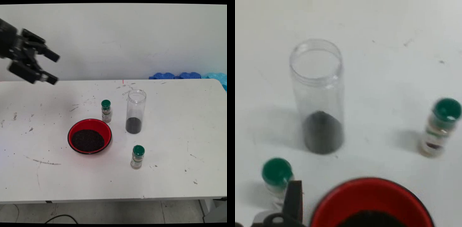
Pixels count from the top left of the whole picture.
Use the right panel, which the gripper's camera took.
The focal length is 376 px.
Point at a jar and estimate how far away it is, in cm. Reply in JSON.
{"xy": [318, 96], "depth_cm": 44.3}
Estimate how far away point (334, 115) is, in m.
0.491
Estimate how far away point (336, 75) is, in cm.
42.7
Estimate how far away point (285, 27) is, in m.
0.710
